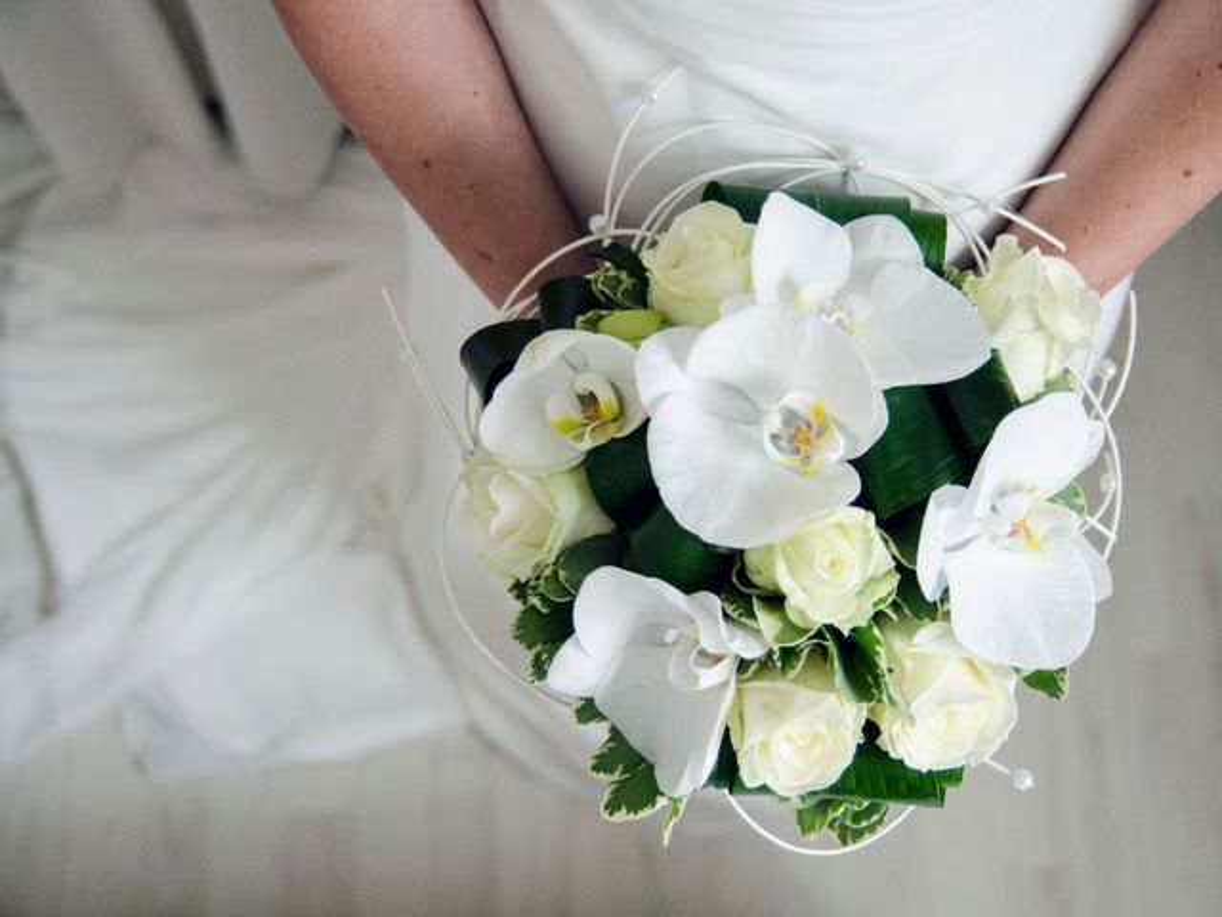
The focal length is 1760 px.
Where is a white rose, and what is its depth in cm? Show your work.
Location: (1035, 314)
Edge pixels: (1001, 237), (1060, 371)
Span in the image = √((1060 − 1001)² + (371 − 237)²) = 146 px
Actual span ≈ 5.5 cm
Depth = focal length × actual span / span in the image = 1760 × 5.5 / 146 = 66.3 cm
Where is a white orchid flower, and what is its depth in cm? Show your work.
Location: (1018, 541)
Edge pixels: (1005, 663), (1039, 400)
Span in the image = √((1039 − 1005)² + (663 − 400)²) = 265 px
Actual span ≈ 9.3 cm
Depth = focal length × actual span / span in the image = 1760 × 9.3 / 265 = 61.8 cm
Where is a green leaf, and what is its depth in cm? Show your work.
Location: (844, 213)
Edge pixels: (705, 186), (946, 232)
Span in the image = √((946 − 705)² + (232 − 186)²) = 245 px
Actual span ≈ 9.6 cm
Depth = focal length × actual span / span in the image = 1760 × 9.6 / 245 = 69.0 cm
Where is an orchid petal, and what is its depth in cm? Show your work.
Location: (734, 478)
Edge pixels: (650, 446), (844, 505)
Span in the image = √((844 − 650)² + (505 − 446)²) = 203 px
Actual span ≈ 6.8 cm
Depth = focal length × actual span / span in the image = 1760 × 6.8 / 203 = 59.0 cm
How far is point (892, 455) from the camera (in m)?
0.63
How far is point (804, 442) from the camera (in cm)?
59.5
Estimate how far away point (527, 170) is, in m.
0.81
